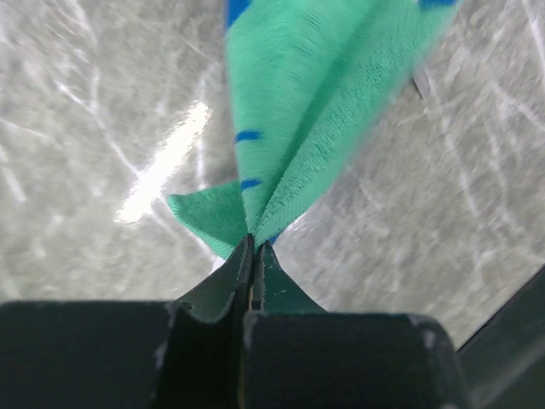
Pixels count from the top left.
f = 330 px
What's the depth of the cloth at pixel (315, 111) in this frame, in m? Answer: Approx. 0.166 m.
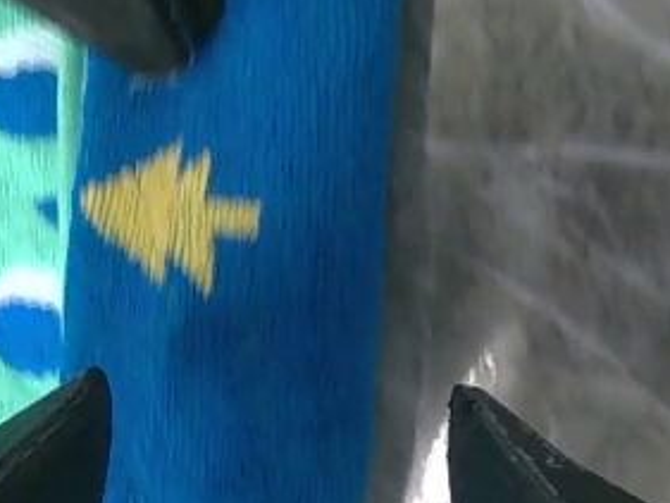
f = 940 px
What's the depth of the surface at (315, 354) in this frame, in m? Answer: Approx. 0.165 m.
